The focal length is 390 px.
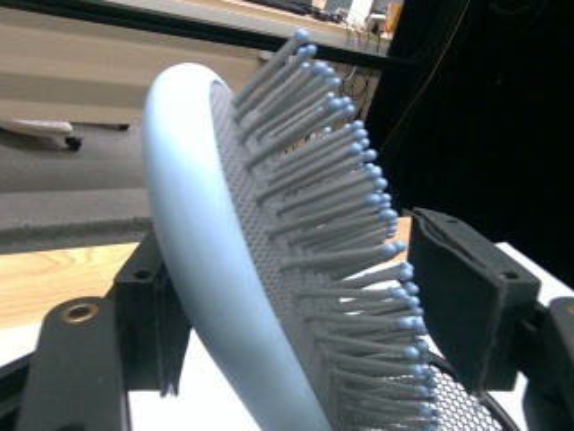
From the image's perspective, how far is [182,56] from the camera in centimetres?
120.4

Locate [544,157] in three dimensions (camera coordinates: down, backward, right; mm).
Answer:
(-175, -1207, 770)

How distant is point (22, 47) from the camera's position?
38.86 inches

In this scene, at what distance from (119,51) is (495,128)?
1218 millimetres

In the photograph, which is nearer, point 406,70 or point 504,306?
point 504,306

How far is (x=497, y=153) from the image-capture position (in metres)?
1.328

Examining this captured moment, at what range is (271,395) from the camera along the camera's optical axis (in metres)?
0.058

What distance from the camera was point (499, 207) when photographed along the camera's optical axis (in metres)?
1.333

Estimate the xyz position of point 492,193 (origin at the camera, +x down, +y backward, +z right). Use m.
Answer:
(-0.076, -1.353, 0.691)

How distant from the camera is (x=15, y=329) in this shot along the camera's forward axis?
231 mm

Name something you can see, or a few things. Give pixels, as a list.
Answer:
- hairbrush [260,243]

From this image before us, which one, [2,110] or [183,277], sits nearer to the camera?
[183,277]

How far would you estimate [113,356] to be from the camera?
2.16 inches

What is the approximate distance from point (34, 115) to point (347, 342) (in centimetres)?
132.8

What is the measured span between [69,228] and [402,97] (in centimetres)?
118.8

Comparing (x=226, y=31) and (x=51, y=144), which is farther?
(x=51, y=144)

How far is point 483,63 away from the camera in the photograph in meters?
1.283

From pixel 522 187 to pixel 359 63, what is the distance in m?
0.650
